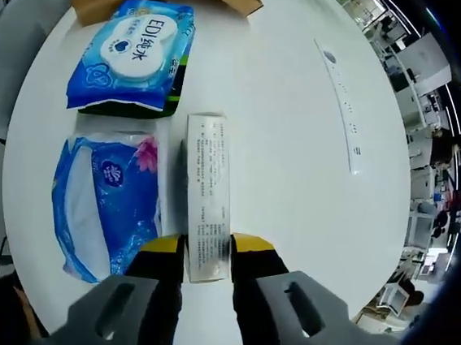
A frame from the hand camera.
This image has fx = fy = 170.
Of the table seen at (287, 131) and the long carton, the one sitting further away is the table.
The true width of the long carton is 1 inch.
